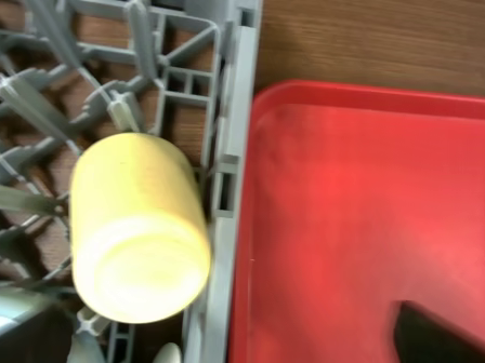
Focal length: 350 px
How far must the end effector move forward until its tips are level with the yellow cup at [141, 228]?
around 0.046 meters

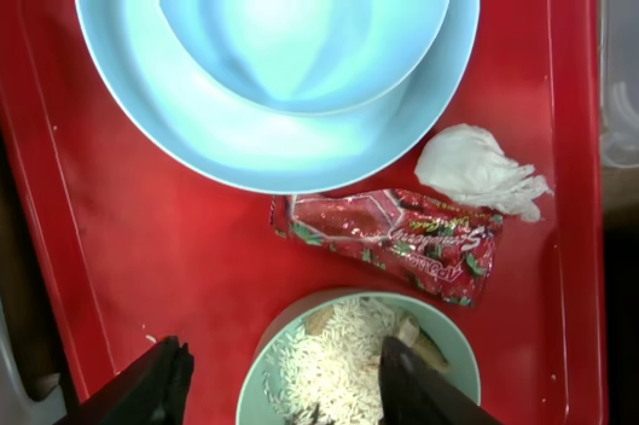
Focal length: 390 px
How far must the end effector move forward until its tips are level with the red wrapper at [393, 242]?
around 0.119 meters

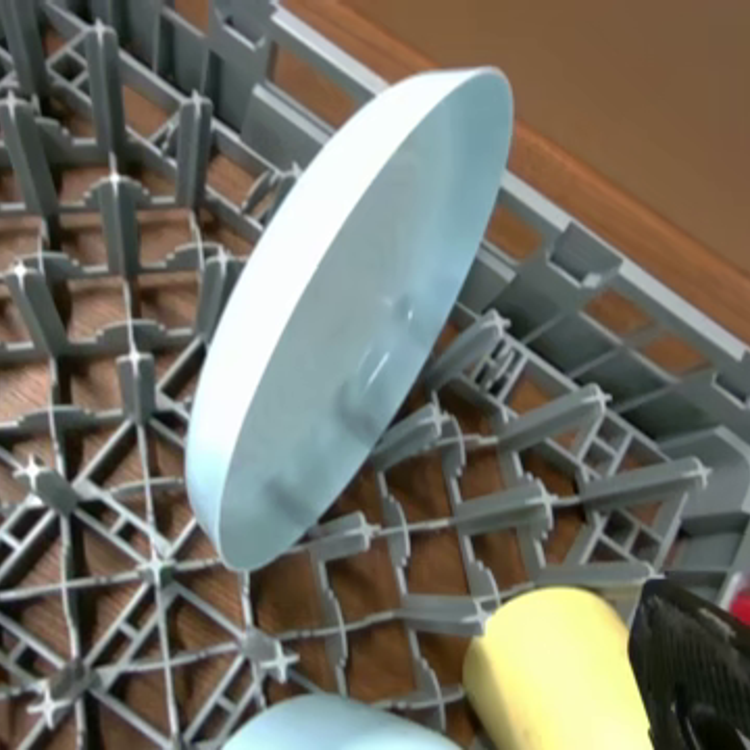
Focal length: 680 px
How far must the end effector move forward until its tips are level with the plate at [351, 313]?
around 0.190 meters

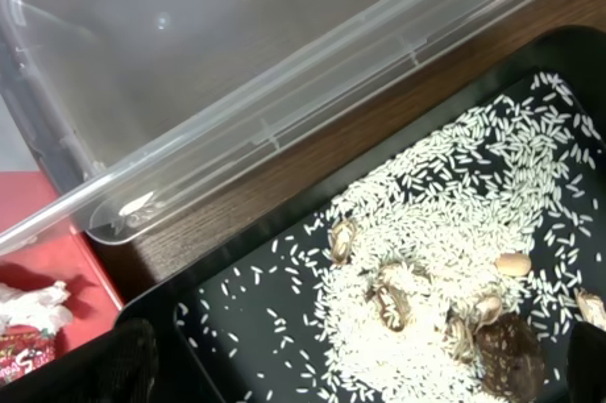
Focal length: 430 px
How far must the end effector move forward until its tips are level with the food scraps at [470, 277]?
around 0.110 meters

